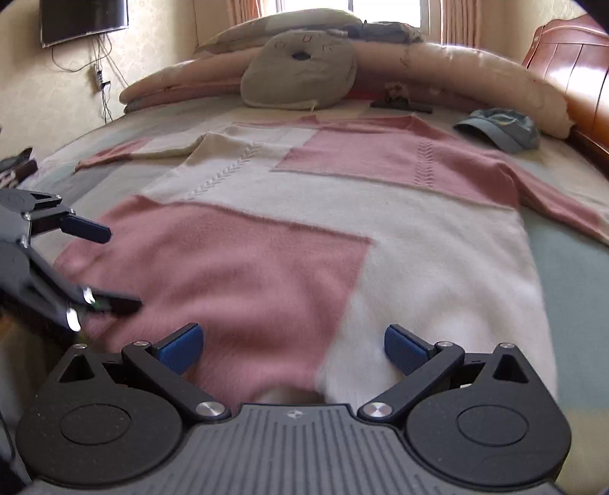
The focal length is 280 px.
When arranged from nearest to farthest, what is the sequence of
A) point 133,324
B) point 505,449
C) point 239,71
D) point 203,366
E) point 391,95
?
point 505,449, point 203,366, point 133,324, point 391,95, point 239,71

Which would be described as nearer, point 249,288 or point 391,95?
point 249,288

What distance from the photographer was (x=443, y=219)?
0.738 ft

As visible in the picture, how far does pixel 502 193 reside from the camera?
0.240 metres

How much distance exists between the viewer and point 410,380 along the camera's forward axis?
6.9 centimetres

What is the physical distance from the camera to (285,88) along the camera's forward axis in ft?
1.977

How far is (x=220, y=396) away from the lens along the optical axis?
12.8 cm

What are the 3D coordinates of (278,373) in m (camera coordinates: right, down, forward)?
(-0.009, 0.057, 0.136)

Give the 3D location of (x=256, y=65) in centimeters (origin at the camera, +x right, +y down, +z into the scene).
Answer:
(-11.4, -55.9, 66.3)

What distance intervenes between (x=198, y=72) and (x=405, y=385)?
120.5 centimetres

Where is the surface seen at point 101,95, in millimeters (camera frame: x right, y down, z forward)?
(-1322, -1130, 1340)

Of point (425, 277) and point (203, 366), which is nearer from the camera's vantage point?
point (203, 366)

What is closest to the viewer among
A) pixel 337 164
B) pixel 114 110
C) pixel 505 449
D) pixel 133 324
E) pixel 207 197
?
pixel 505 449

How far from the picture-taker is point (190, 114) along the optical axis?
2.312ft

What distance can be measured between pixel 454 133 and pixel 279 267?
494mm

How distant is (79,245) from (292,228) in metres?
0.229

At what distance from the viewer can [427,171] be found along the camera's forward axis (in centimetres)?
29.5

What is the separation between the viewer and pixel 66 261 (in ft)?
0.723

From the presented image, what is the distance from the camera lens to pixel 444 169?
300 millimetres

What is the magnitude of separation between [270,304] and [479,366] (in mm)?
120

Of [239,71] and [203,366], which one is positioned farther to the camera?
[239,71]

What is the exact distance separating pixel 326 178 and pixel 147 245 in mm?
192

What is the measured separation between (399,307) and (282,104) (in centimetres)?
61.7
